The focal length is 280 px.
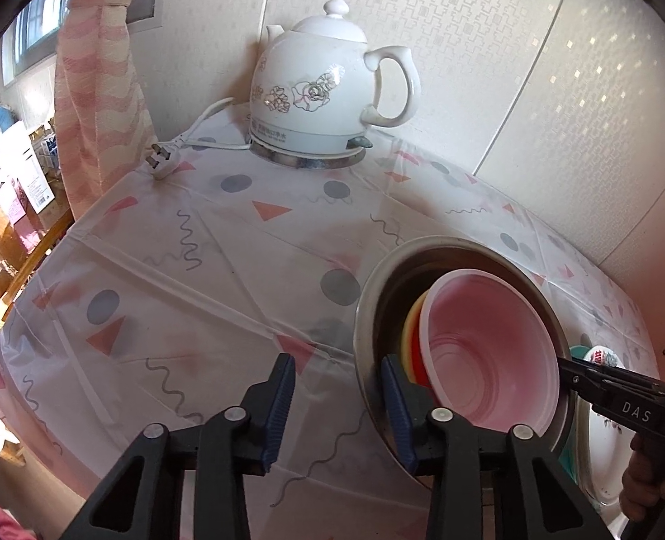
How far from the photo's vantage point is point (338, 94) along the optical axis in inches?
9.19

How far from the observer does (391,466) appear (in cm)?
13.4

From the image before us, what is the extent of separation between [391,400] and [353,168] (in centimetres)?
27.8

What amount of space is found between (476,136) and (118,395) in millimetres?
512

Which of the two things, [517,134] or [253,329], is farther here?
[517,134]

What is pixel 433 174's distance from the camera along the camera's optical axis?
1.152 ft

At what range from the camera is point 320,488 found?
119 millimetres

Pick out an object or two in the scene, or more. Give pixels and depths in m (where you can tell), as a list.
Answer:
- pink curtain [99,86]
- white ceramic kettle [325,95]: 0.231 m
- pink plastic bowl [488,357]: 0.176 m
- steel bowl [375,289]: 0.146 m

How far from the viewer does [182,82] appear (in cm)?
38.1

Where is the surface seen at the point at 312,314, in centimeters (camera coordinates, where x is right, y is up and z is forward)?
(-1.4, -3.0, 18.7)

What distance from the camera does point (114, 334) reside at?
0.470ft

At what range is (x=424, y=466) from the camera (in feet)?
0.197

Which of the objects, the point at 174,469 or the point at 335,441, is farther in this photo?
the point at 335,441

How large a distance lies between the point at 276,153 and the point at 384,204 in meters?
0.132

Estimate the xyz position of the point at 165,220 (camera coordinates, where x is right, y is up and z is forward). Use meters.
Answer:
(-0.146, 0.045, 0.211)

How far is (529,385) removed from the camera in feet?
0.461

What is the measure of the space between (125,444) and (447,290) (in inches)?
8.58

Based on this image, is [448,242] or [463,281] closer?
[463,281]
